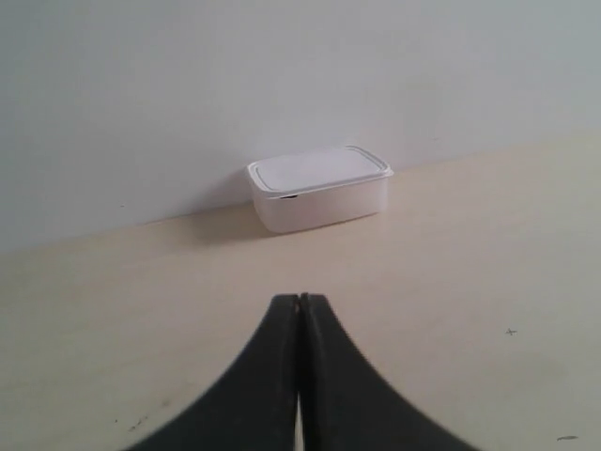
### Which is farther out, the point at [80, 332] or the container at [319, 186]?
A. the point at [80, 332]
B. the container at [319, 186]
B

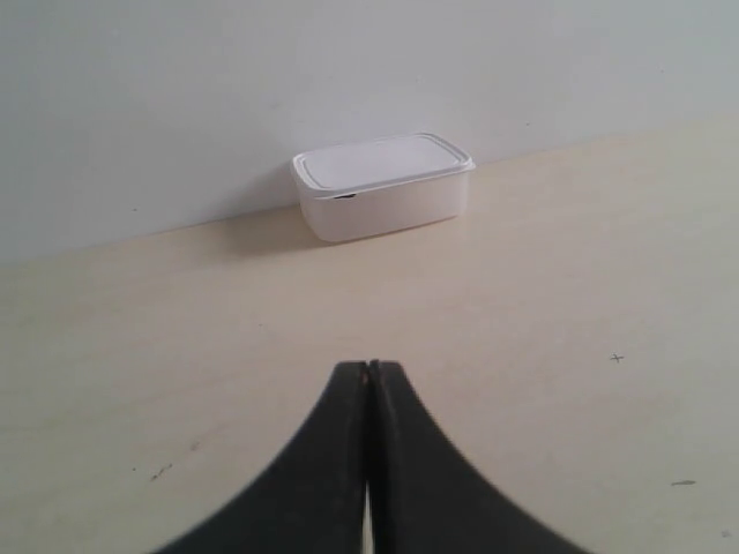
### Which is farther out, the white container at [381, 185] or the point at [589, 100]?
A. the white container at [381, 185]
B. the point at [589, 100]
B

